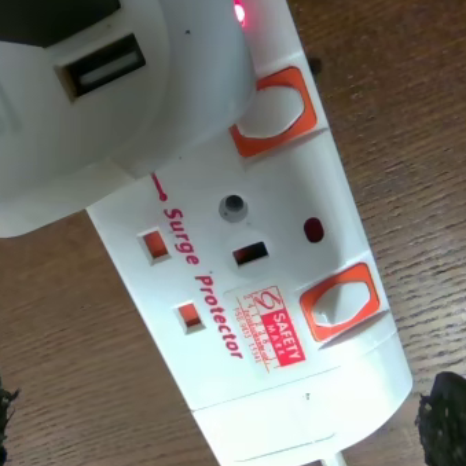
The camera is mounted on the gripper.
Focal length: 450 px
Prompt: The socket at 250,256 within 6.4 centimeters of the fingers' ends?
Response: Yes

Prompt: aim check on the white plug adapter at 18,92, tolerance 4.9 centimeters
Response: No

